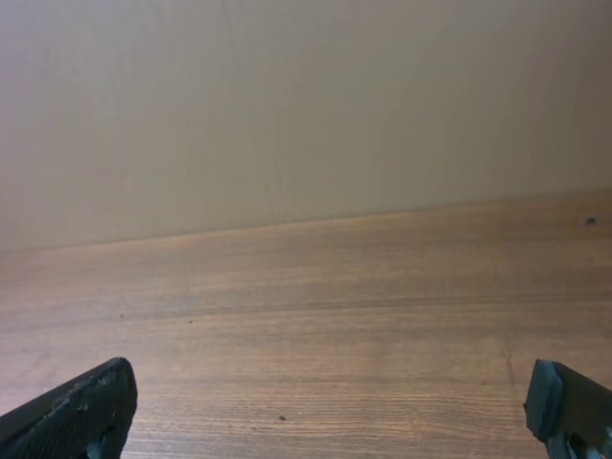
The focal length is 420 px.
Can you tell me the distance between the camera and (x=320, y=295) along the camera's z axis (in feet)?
1.517

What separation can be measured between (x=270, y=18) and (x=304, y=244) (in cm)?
29.9

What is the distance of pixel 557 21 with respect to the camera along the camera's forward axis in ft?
1.530

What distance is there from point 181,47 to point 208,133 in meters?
0.119

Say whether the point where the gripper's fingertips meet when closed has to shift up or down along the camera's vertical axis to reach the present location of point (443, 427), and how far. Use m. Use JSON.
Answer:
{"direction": "down", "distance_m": 0.104}

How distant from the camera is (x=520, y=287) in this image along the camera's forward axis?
1.298 feet

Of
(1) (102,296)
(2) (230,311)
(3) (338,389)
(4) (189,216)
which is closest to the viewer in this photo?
(3) (338,389)

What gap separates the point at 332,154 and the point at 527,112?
0.268m

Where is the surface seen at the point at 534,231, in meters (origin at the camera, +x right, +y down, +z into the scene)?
(0.279, 0.002, 0.482)

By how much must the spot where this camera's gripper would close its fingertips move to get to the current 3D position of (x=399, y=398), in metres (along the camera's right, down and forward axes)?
(0.065, 0.095, 0.217)

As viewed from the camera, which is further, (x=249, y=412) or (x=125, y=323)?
(x=125, y=323)

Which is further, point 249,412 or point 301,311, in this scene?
point 301,311

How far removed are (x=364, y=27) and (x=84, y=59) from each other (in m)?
0.399

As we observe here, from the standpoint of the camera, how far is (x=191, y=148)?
641mm

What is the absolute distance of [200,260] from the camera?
0.607m

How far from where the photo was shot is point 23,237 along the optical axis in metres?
0.793

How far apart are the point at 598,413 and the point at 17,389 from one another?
20.10 inches

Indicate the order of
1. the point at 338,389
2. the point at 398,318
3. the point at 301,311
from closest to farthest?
1. the point at 338,389
2. the point at 398,318
3. the point at 301,311

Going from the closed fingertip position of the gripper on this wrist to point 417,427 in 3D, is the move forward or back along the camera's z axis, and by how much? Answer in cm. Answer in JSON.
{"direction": "forward", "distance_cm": 19.1}

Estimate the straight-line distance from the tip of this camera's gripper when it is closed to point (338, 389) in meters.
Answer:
0.258

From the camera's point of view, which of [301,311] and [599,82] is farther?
[599,82]

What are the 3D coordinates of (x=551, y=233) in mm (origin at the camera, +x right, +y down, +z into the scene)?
(292, 5, 468)

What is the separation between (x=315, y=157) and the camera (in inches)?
23.96

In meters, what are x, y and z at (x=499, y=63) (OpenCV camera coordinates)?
(0.244, -0.210, 0.500)

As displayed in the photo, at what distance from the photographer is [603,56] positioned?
0.471 metres

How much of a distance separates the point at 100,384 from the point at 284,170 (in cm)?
55.6

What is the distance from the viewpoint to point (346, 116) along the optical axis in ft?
1.875
